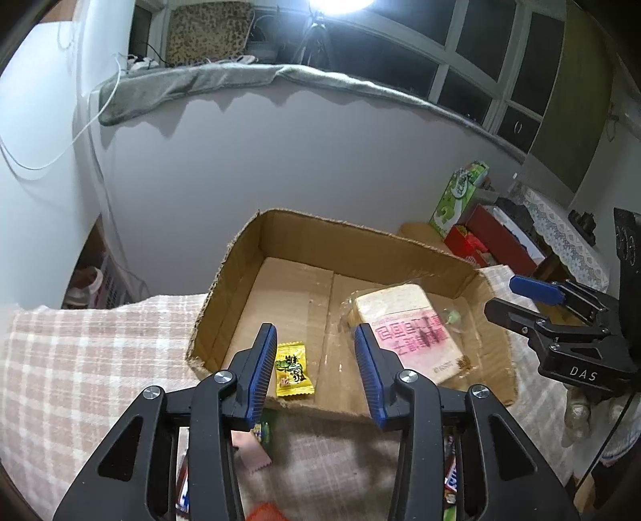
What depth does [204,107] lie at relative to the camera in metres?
0.399

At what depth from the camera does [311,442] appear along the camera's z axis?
0.505ft

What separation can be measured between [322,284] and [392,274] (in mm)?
79

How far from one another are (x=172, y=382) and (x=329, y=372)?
0.437 feet

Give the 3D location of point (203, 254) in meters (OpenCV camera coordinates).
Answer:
(-0.334, -0.036, 0.679)

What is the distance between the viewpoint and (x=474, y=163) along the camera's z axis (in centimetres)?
70.8

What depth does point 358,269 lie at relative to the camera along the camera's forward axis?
0.268m

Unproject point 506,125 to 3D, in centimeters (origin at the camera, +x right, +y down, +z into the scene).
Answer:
(159.1, -118.5, 134.2)

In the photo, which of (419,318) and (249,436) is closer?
(249,436)

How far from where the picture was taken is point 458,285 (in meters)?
0.263

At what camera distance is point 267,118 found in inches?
18.30

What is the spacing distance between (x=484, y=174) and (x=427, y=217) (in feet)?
0.944

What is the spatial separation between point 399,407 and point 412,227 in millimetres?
878

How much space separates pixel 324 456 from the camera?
0.147m

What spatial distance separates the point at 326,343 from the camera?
0.696ft

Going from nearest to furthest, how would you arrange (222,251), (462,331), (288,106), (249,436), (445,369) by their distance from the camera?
(249,436), (445,369), (462,331), (288,106), (222,251)

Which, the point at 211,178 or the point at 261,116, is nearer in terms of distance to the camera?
the point at 261,116

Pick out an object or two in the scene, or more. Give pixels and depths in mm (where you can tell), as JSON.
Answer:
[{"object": "cloth", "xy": [80, 360]}, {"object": "open cardboard box", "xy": [244, 256], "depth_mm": 218}, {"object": "green sweet", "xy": [452, 317], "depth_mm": 254}, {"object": "yellow candy packet", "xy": [292, 371], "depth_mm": 176}]
